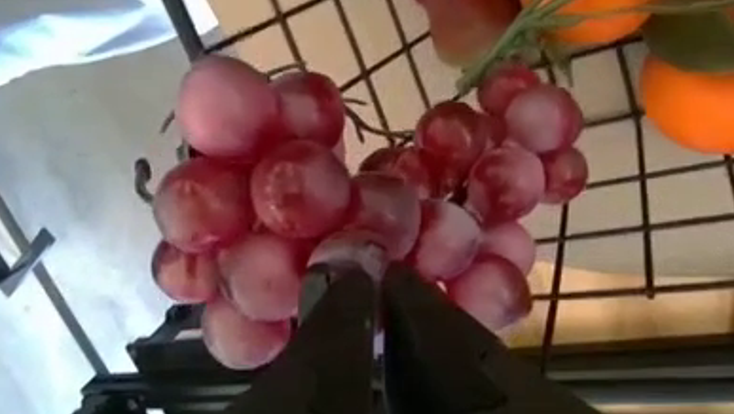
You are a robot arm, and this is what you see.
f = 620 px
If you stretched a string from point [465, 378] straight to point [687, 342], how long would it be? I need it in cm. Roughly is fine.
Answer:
Best guess: 24 cm.
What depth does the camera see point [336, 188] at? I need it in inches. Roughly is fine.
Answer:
Point [336, 188] sits about 5 in away.
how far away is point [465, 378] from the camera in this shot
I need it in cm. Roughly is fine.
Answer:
7 cm from the camera.
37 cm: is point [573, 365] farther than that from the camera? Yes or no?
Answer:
no
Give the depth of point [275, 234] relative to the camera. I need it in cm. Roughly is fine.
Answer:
Looks like 12 cm.
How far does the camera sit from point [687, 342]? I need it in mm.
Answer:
It's roughly 266 mm from the lens.
